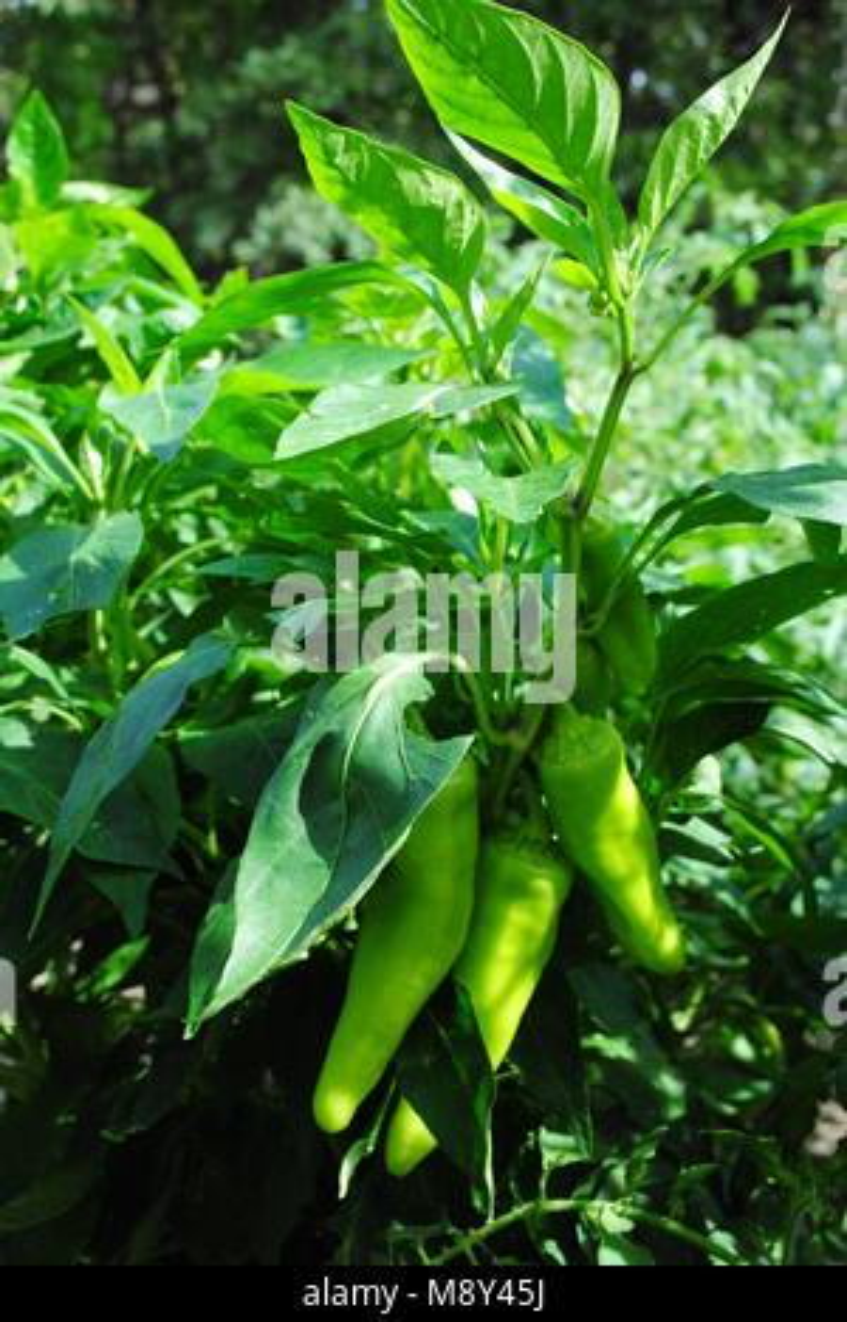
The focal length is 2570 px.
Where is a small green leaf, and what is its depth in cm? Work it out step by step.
Position in the image: (125, 747)
Edges: (38, 919), (207, 636)
Size in pixels = √((207 - 38)² + (919 - 636)²) = 330 px
Real size ≈ 10.2 cm
Depth = focal length · real size / size in pixels = 2570 · 10.2 / 330 = 79.4 cm
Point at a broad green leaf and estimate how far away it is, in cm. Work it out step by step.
Position in the image: (323, 829)
Edges: (196, 1029), (422, 659)
Size in pixels = √((422 - 196)² + (1029 - 659)²) = 434 px
Real size ≈ 12.8 cm
Depth = focal length · real size / size in pixels = 2570 · 12.8 / 434 = 75.8 cm
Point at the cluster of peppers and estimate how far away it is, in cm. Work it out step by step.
Position in the image: (512, 877)
Edges: (337, 1131), (653, 622)
Size in pixels = √((653 - 337)² + (1131 - 622)²) = 599 px
Real size ≈ 18.9 cm
Depth = focal length · real size / size in pixels = 2570 · 18.9 / 599 = 81.1 cm
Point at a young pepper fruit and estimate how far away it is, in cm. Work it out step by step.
Position in the image: (402, 947)
Edges: (328, 1131), (475, 764)
Size in pixels = √((475 - 328)² + (1131 - 764)²) = 395 px
Real size ≈ 12.3 cm
Depth = focal length · real size / size in pixels = 2570 · 12.3 / 395 = 80.0 cm
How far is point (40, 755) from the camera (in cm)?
87.5
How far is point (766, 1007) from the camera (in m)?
1.052
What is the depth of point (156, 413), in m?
0.853
